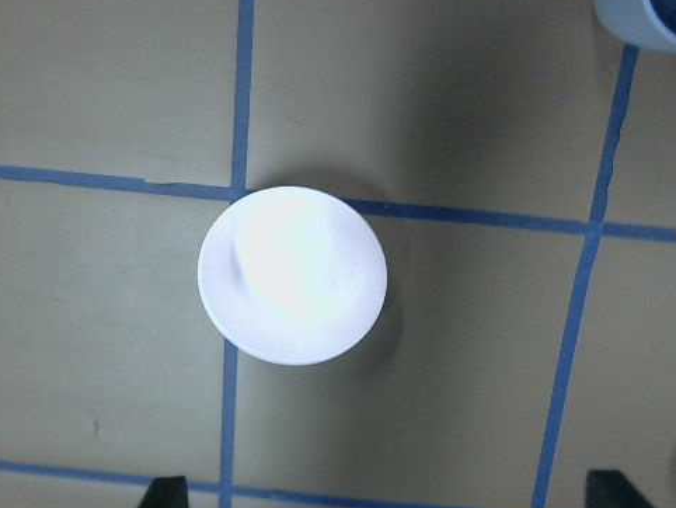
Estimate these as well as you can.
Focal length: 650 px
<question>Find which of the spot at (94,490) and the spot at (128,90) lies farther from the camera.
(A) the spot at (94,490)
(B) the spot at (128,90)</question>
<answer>A</answer>
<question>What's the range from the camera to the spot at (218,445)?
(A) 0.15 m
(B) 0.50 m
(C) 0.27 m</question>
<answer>B</answer>
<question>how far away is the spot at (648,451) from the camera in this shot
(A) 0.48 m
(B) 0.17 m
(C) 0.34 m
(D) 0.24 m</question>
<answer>A</answer>
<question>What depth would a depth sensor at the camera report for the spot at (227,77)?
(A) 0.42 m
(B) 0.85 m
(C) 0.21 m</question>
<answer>A</answer>
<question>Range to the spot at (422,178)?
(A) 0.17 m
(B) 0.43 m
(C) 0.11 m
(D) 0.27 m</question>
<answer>B</answer>
